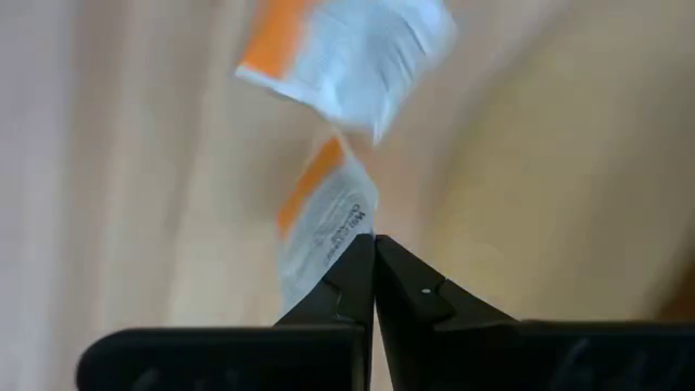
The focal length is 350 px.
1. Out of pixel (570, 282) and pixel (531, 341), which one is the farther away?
Pixel (570, 282)
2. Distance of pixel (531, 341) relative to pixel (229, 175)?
Roughly 170 mm
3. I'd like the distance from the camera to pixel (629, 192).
Roughly 172 mm
